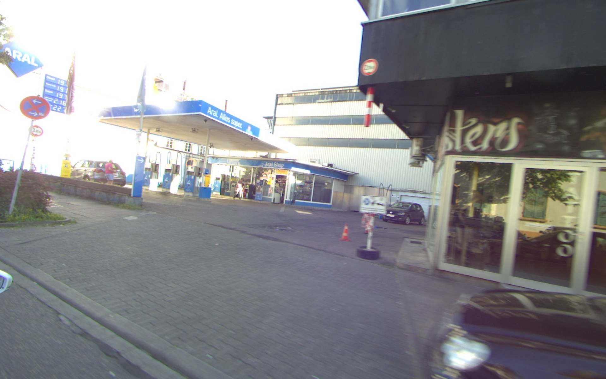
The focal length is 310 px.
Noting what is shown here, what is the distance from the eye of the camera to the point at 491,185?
36.2ft

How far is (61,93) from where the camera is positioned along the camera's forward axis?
1756cm

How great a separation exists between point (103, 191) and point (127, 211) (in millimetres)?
2499

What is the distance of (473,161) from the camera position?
595 centimetres

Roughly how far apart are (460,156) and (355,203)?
73.8 feet

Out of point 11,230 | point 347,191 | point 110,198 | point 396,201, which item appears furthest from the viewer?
point 347,191

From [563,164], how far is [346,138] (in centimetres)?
2431

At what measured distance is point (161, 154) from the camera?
114 feet

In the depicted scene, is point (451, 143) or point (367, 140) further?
point (367, 140)

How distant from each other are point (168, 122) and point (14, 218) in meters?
10.8

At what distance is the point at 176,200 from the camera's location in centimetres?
1706

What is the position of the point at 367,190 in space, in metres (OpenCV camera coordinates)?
(5.64, -0.64, 27.89)

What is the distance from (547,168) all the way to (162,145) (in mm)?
41684

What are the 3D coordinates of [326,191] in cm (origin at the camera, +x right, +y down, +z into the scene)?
(223, -63, 3201)

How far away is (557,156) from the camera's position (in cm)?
537

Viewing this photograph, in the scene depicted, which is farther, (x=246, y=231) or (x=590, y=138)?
(x=246, y=231)

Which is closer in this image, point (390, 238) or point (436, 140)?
point (436, 140)

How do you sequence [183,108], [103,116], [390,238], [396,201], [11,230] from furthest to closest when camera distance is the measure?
[396,201], [103,116], [183,108], [390,238], [11,230]

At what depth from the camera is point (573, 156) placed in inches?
205

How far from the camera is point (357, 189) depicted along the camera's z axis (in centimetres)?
2841

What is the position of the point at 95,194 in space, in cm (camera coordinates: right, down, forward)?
(-867, -15, 1290)

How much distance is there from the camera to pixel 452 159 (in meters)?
6.15

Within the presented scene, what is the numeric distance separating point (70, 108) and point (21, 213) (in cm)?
985
